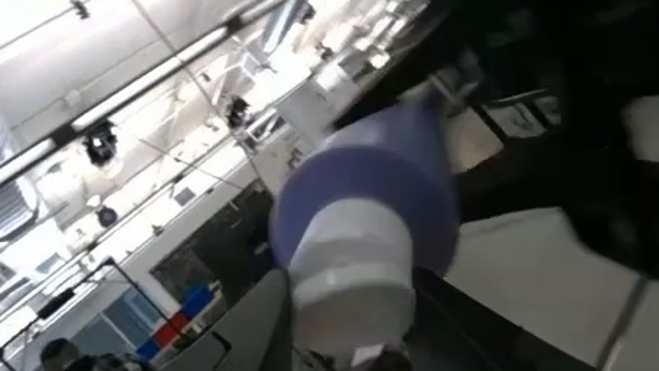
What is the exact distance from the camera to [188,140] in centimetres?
450.2

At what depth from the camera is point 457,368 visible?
0.076 meters

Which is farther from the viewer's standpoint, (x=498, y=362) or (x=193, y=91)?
(x=193, y=91)

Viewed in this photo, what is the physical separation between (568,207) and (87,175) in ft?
13.152

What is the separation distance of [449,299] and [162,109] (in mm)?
4259

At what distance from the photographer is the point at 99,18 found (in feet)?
8.498

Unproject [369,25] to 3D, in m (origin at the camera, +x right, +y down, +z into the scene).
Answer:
(0.387, -1.587, 4.815)

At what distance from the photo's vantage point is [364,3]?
467.7 centimetres

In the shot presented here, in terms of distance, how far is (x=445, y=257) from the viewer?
0.119m

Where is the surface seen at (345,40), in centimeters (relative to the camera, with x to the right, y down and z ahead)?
(15.3, -144.1, 480.4)

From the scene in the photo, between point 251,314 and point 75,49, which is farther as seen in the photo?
point 75,49

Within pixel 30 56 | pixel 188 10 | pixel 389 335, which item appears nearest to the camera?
pixel 389 335

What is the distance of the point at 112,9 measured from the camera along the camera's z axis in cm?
262.7

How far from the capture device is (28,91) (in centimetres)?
263.0

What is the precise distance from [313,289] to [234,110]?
4756 mm

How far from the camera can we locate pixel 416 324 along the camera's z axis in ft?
0.307

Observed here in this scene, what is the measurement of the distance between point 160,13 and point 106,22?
45.8 centimetres

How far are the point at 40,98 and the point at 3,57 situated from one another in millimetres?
532

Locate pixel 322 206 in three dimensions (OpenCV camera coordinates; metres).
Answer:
(-0.002, 0.005, 0.121)

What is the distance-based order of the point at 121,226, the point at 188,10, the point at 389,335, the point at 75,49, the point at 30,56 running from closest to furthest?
the point at 389,335 → the point at 30,56 → the point at 75,49 → the point at 188,10 → the point at 121,226

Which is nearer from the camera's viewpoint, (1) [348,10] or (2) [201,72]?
(2) [201,72]

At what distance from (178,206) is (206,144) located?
25.81 inches

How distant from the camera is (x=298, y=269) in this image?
10.0cm
